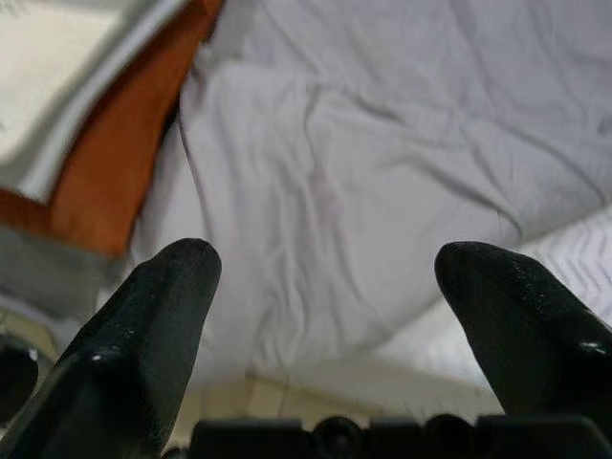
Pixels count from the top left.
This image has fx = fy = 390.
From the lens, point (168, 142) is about 14 inches away.
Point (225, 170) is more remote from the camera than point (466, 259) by 10 inches.
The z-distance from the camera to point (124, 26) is 12 inches.
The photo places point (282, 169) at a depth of 14 inches.
